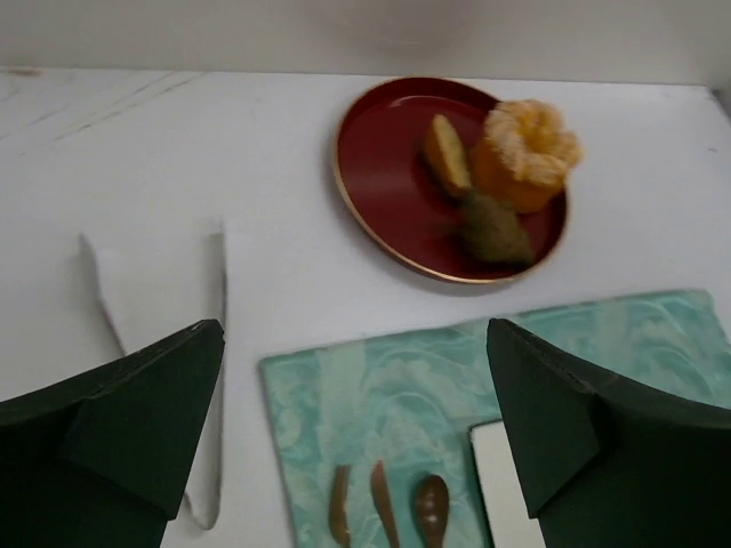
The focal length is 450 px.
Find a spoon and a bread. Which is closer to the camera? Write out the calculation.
Spoon: pixel (432, 493), depth ≈ 38.2 cm
Bread: pixel (442, 151), depth ≈ 51.7 cm
Depths: 38.2 < 51.7
Closer to the camera: spoon
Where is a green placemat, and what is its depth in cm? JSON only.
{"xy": [394, 399], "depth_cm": 42.1}
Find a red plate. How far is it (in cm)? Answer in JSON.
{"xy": [392, 196], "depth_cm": 52.4}
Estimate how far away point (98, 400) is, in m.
0.086
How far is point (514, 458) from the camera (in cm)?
12.6
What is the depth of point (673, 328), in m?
0.532
